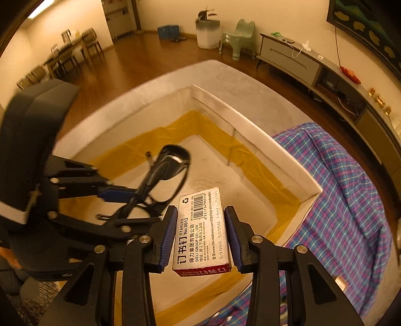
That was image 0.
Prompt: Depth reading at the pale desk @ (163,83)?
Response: 42.8 cm.

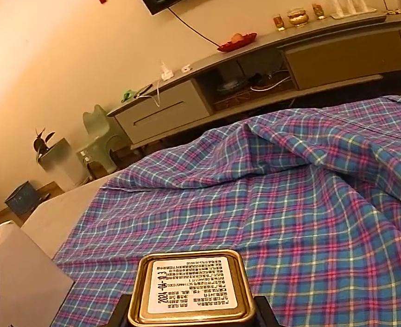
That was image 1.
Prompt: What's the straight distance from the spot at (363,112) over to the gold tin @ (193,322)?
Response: 35.7 cm.

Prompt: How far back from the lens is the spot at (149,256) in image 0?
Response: 6.7 cm.

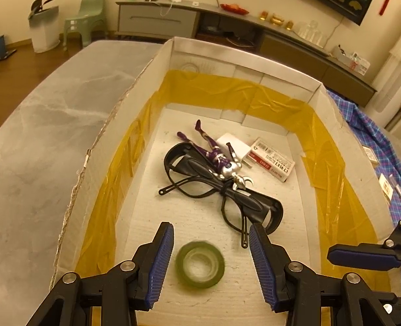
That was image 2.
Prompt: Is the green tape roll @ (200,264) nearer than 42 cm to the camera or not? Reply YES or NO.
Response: YES.

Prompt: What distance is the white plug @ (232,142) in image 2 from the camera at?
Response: 26.5 cm.

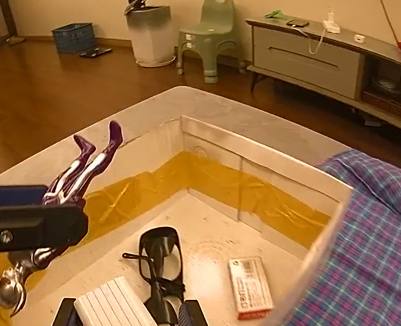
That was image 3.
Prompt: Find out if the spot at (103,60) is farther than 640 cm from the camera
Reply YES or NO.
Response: NO.

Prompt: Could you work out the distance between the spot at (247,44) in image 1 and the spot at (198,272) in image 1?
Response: 153.5 cm.

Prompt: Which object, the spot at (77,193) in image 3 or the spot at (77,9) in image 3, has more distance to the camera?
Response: The spot at (77,9) in image 3.

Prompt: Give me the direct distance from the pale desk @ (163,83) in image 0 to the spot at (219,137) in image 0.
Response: 33.4 cm.

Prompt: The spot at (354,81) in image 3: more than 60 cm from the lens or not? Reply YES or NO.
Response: YES.

